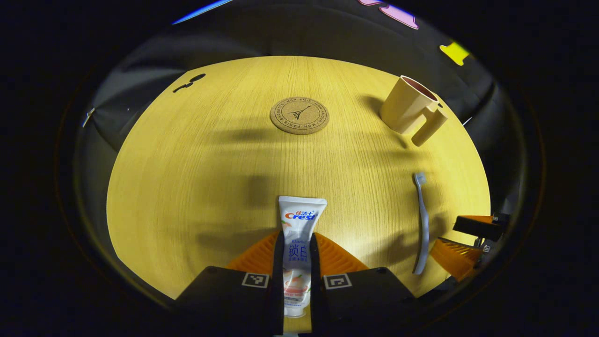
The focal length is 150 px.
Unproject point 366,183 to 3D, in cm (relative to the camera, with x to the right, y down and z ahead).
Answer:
(8.4, 1.6, 17.5)

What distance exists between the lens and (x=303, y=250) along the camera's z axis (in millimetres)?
120

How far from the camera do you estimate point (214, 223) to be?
0.456 ft

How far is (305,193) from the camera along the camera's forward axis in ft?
0.536

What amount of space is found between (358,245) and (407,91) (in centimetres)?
24.4

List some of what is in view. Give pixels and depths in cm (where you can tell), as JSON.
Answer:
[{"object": "round cork coaster", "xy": [300, 115], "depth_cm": 21.3}, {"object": "white toothpaste tube", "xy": [298, 243], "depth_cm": 12.5}, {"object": "yellow wooden table", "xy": [197, 178], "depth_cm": 15.9}, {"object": "cup", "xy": [412, 108], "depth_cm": 16.0}, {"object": "toothbrush", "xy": [422, 222]}]

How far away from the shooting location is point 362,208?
0.160 metres

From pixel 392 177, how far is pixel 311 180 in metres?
0.119

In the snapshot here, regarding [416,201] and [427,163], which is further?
[427,163]

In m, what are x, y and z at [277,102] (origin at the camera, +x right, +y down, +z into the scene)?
(-0.037, -0.135, 0.226)

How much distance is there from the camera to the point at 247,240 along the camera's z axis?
13.5 centimetres

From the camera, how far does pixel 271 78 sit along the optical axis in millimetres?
264

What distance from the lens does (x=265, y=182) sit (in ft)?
0.541

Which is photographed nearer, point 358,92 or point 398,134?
point 398,134

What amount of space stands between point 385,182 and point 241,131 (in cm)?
21.5

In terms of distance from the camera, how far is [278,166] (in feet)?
0.575

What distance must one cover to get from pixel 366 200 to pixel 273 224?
111mm
